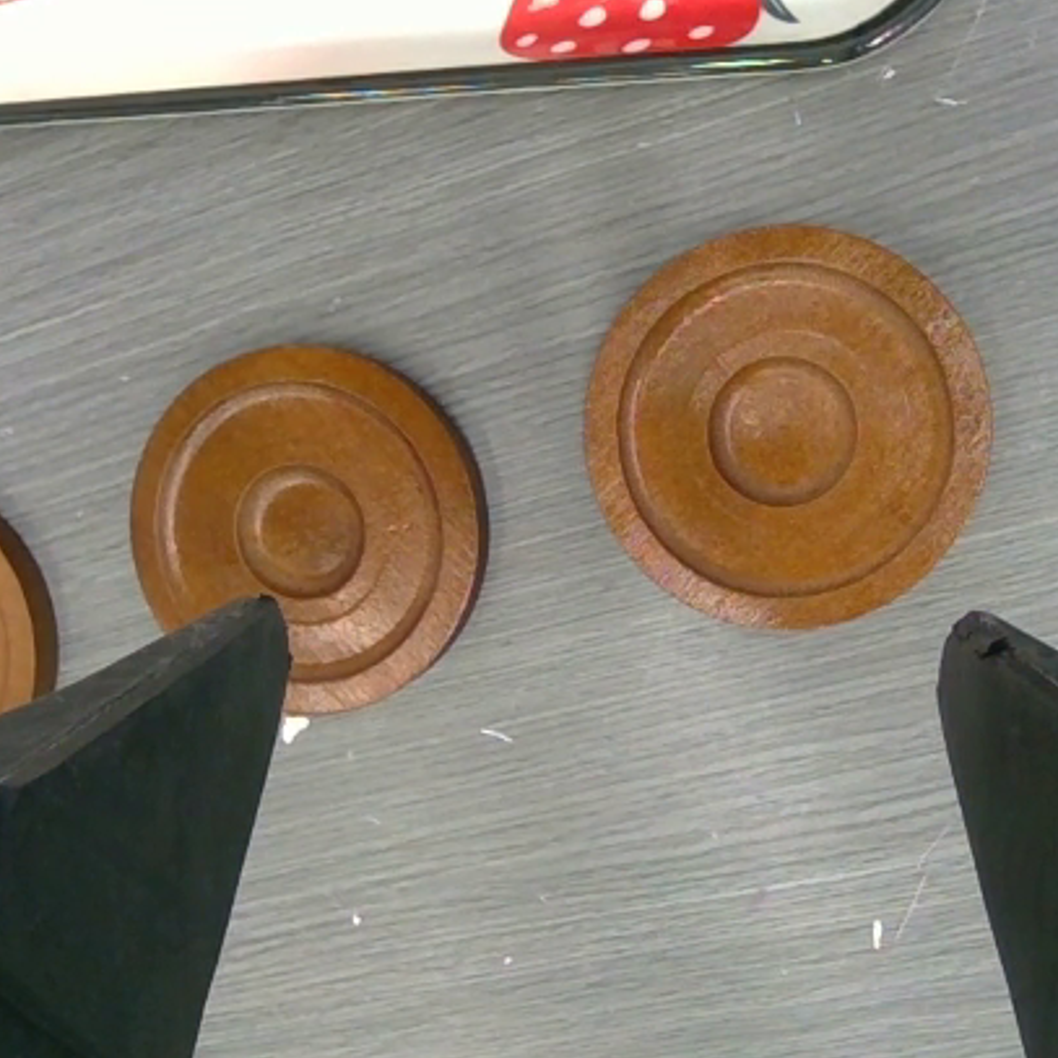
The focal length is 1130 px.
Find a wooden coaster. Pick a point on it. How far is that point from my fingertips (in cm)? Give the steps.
Where the fingertips would meet: pixel (605, 634), depth: about 14.9 cm
Wooden coaster: pixel (791, 412), depth: about 30.8 cm
Forward = object depth - fingertip depth = 30.8 - 14.9 = 15.9 cm
Right of the fingertips: about 4.8 cm
Down from the fingertips: about -4.1 cm
Total distance = sqrt(forward^2 + right^2 + down^2) = sqrt(15.9^2 + 4.8^2 + (-4.1)^2) = 17.1 cm
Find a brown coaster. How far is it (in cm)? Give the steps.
Pixel: (308, 484)
Edges: (160, 418), (461, 623)
Size in pixels = sqrt((461 - 160)^2 + (623 - 418)^2) = 364 px
Physical size: about 10.9 cm
Depth = focal length * physical size / size in pixels = 1130 * 10.9 / 364 = 33.8 cm
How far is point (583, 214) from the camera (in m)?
0.320
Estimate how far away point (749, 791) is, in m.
0.326
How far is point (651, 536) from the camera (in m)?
0.315
